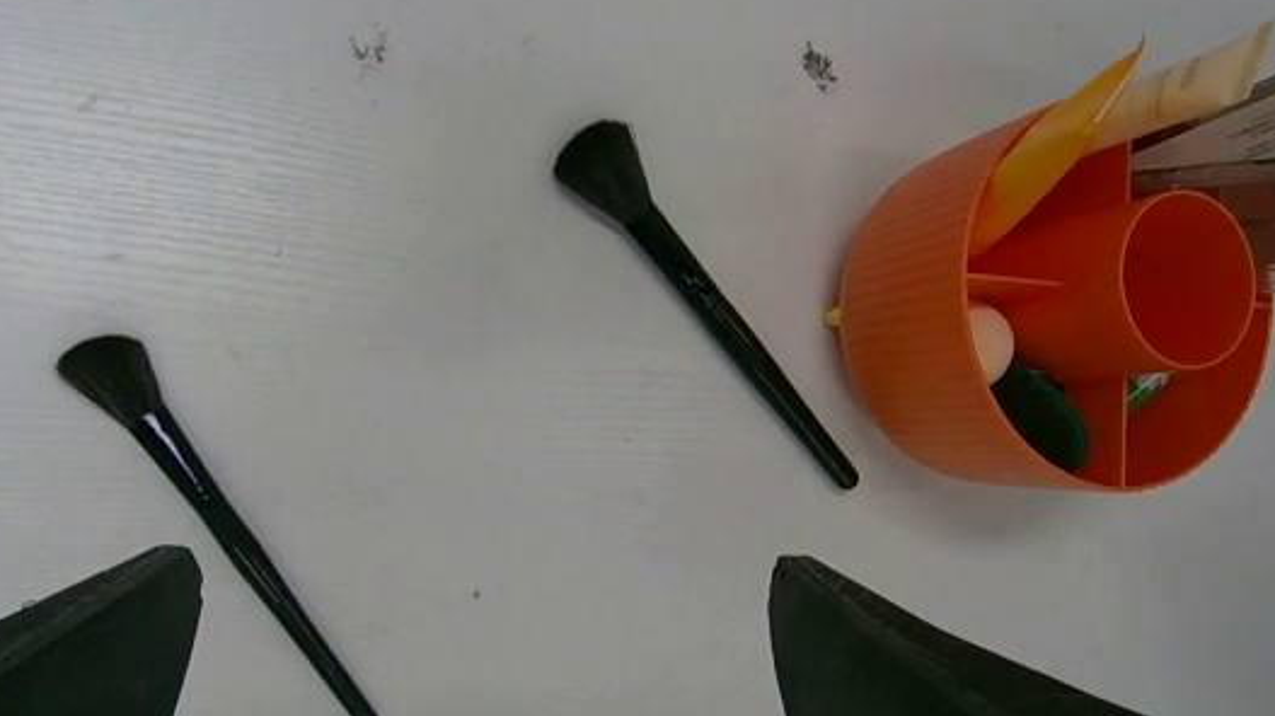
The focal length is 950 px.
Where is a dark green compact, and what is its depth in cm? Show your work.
Pixel: (1043, 419)
Opposite edges: (1004, 374), (1088, 458)
Size in pixels = √((1088 − 1004)² + (458 − 374)²) = 119 px
Actual size ≈ 4.2 cm
Depth = focal length × actual size ÷ size in pixels = 950 × 4.2 ÷ 119 = 33.5 cm
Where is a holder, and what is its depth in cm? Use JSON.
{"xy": [910, 351], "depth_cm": 35.1}
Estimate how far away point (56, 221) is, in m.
0.329
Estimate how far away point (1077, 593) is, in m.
0.452
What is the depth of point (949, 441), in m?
0.359
